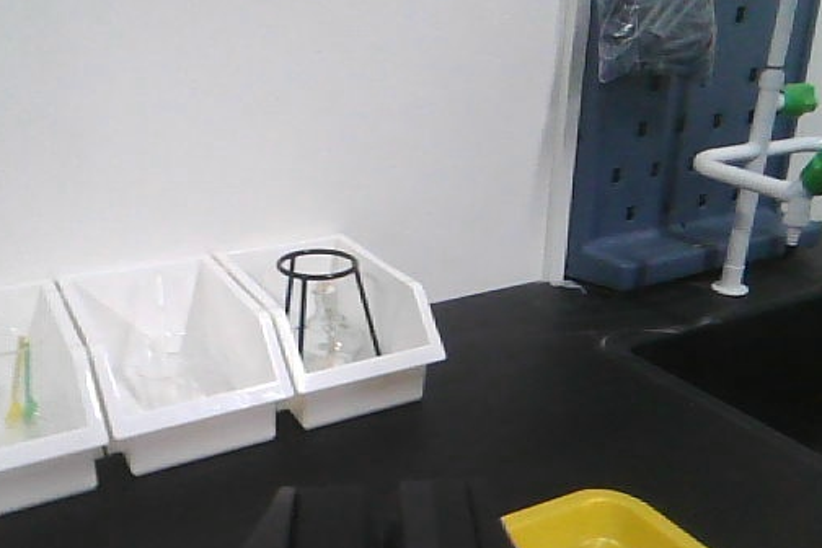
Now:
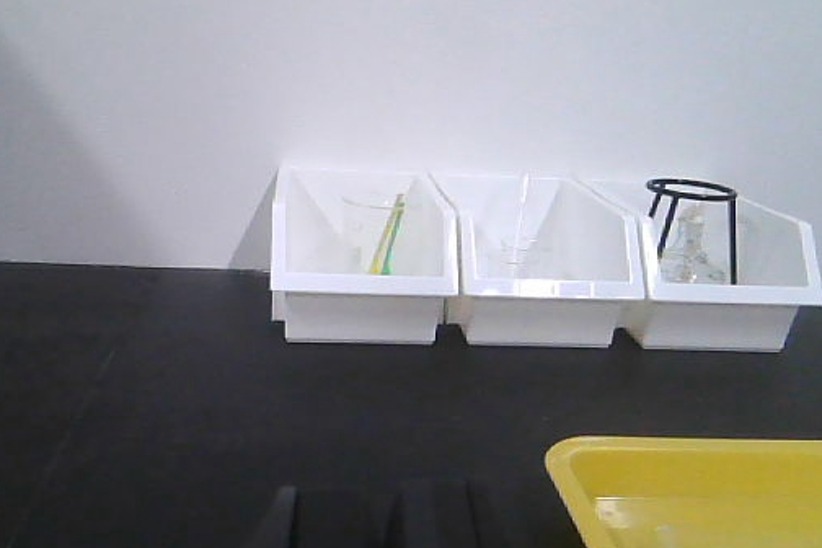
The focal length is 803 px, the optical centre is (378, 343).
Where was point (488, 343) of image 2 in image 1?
[154, 470]
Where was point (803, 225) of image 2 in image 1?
[415, 286]
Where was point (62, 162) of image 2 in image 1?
out of view
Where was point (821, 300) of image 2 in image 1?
[442, 355]
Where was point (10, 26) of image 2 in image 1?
out of view
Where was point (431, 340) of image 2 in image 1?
[94, 485]
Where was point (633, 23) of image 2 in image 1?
[233, 103]
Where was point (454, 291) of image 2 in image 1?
[104, 439]
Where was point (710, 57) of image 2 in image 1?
[312, 124]
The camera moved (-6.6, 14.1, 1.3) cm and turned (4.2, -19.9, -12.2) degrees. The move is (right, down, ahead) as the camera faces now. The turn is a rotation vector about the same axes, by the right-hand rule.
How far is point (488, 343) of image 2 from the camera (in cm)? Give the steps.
Match in image 1: (154, 470)
Lens distortion: small
Corrected for the turn = (154, 470) rotated by (-4.2, 19.9, 12.2) degrees = (408, 505)
Parallax in y = 505 - 343 = 162 px
Pixels from centre = 505 - 343 = 162 px
Depth = (focal length * move down - pixels from centre * move ahead) / parallax = (803 * 14.1 - 162 * 1.3) / 162 = (11322.3 - 210.6) / 162 = 11111.7 / 162 = 68.6 cm
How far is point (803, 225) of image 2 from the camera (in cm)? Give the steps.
Match in image 1: (415, 286)
Lens distortion: small
Corrected for the turn = (415, 286) rotated by (-4.2, 19.9, 12.2) degrees = (715, 384)
Parallax in y = 384 - 225 = 159 px
Pixels from centre = 384 - 343 = 41 px
Depth = (focal length * move down - pixels from centre * move ahead) / parallax = (803 * 14.1 - 41 * 1.3) / 159 = (11322.3 - 53.3) / 159 = 11269 / 159 = 70.9 cm
